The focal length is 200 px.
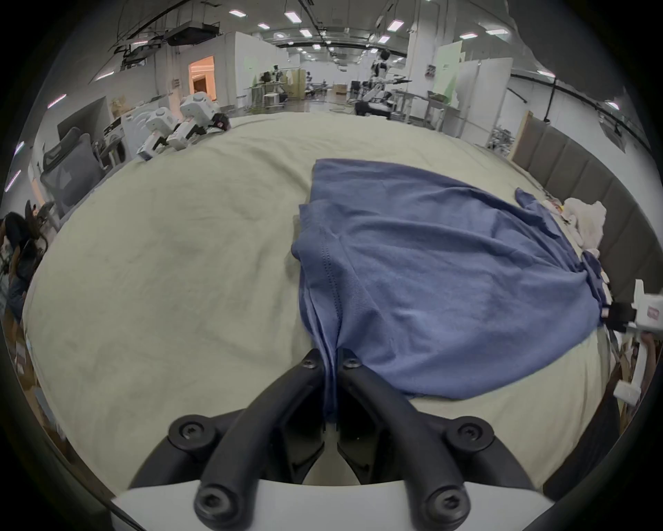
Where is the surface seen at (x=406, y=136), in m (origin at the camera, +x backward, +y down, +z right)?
(-0.508, -0.415, 0.239)

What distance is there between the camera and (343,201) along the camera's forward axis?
20.4 centimetres

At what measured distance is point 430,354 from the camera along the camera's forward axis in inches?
4.21

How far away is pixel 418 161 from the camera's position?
34.3 centimetres

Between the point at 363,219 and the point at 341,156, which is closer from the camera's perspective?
the point at 363,219

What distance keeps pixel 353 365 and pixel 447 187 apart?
292 millimetres

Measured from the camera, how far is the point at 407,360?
106 mm

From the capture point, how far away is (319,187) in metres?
0.220

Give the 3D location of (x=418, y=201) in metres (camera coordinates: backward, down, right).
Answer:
(-0.221, -0.080, 0.108)

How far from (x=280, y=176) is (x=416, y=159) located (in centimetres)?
29.0

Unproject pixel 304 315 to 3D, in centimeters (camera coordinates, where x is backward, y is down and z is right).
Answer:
(-12.5, 3.3, -1.8)

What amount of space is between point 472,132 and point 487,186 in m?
3.059

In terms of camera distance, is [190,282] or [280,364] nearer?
[280,364]

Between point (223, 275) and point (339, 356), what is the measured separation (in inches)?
4.32

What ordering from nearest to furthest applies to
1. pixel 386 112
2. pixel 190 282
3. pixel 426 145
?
pixel 190 282 → pixel 426 145 → pixel 386 112

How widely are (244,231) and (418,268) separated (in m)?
0.160

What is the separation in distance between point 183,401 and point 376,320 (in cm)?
13.6

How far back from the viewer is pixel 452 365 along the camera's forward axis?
10.5 cm

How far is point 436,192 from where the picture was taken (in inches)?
9.21

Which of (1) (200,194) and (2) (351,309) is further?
(1) (200,194)

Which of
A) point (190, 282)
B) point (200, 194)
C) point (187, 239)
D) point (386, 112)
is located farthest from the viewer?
point (386, 112)

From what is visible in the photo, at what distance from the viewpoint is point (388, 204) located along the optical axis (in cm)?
21.1

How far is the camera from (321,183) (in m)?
0.228
